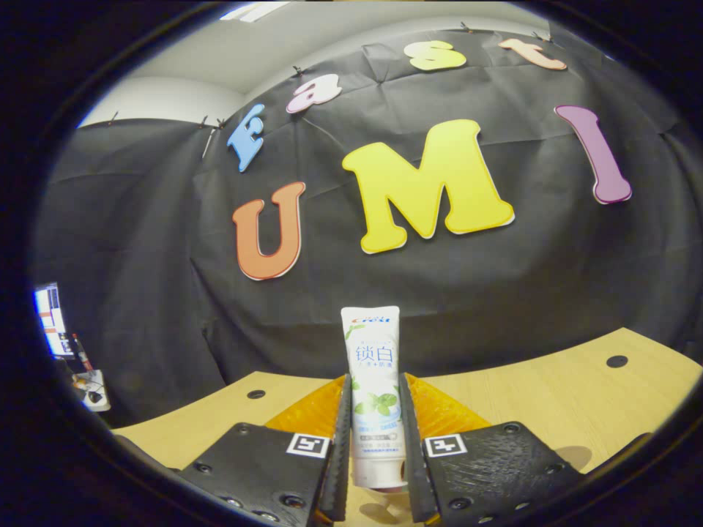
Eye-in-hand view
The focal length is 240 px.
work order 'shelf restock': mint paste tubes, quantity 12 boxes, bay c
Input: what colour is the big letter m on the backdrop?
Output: the big m is yellow.
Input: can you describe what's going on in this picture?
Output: a black two-fingered gripper is holding a white and green tube upright over a light wooden table. behind it hangs a dark cloth backdrop with big colourful letters spelling out "fast umi". the view is through a round fisheye lens, so the corners are black.
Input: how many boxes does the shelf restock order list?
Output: it lists 12 boxes.
Input: How far is the toothpaste seen at <374, 389> away from the spot at <456, 309>? In millimetres, please.
Output: 394 millimetres
